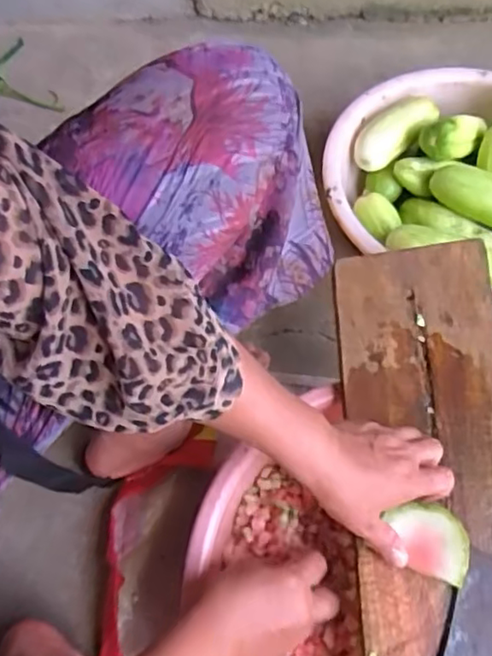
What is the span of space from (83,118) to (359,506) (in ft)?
1.14

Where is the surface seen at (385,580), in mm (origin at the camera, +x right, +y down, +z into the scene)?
(116, 209, 538)

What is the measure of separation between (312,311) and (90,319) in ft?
1.58

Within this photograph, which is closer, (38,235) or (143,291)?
(38,235)

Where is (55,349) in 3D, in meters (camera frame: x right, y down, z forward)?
(-0.111, 0.011, 0.352)

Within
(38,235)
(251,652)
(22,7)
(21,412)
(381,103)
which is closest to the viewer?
(38,235)

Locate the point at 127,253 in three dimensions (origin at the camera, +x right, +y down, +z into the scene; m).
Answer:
(-0.070, -0.045, 0.354)

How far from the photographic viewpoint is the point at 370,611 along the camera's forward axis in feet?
1.74

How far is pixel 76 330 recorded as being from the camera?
0.36m

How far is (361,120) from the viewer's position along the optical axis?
813 millimetres

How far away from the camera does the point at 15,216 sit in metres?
0.30

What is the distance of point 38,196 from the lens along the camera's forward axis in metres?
0.31

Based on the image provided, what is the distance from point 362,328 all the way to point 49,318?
37.1cm

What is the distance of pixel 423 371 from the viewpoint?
61.3cm

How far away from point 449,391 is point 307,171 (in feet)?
0.88

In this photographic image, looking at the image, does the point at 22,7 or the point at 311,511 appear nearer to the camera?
the point at 311,511

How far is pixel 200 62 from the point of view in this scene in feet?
1.29

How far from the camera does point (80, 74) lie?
1.05m

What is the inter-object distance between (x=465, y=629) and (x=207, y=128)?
0.44 meters

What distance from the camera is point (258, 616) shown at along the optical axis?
50.1 cm

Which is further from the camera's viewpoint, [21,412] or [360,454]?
[360,454]

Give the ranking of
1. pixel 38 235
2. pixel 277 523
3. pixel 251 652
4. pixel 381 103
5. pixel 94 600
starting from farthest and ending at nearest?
pixel 381 103 → pixel 94 600 → pixel 277 523 → pixel 251 652 → pixel 38 235

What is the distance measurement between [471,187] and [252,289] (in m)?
0.43
